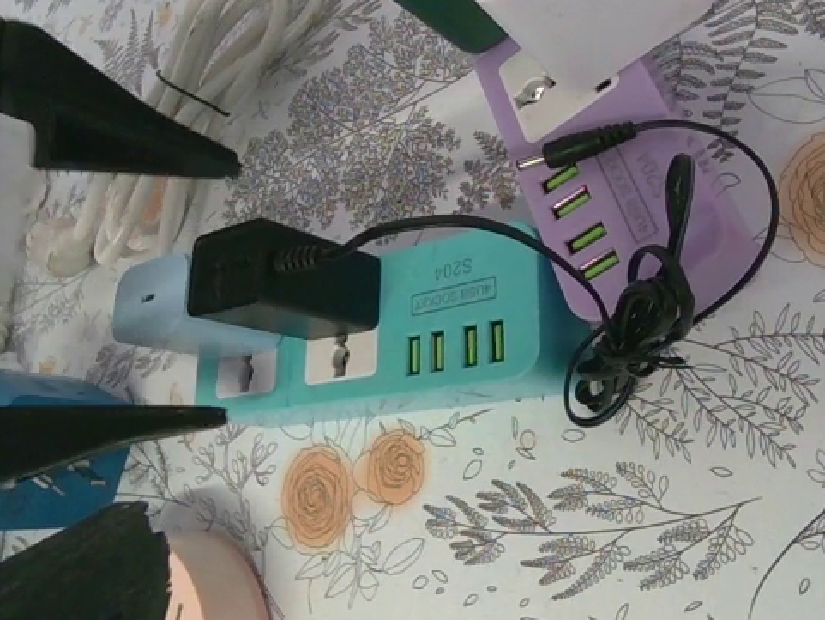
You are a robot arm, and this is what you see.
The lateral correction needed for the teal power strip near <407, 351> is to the left.
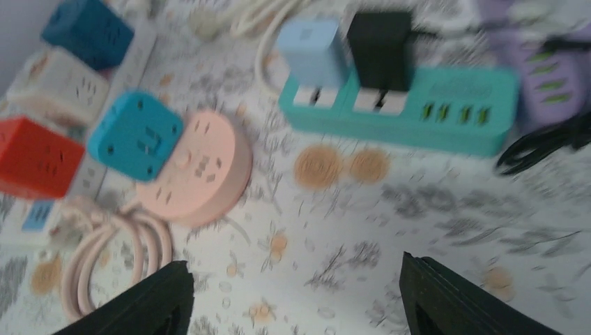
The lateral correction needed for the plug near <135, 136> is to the left.
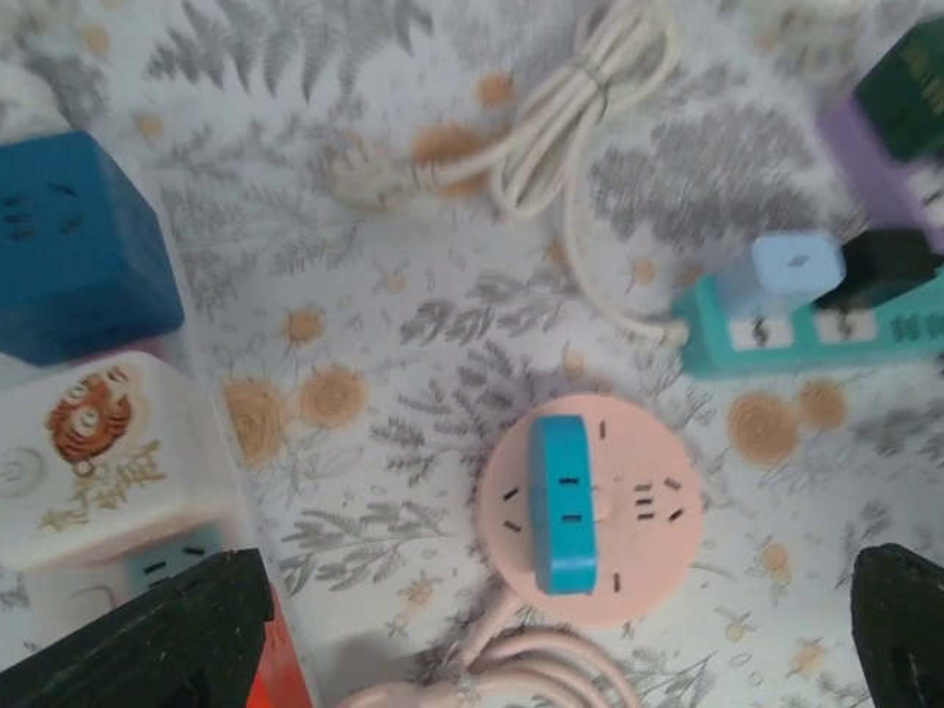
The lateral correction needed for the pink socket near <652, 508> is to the right.
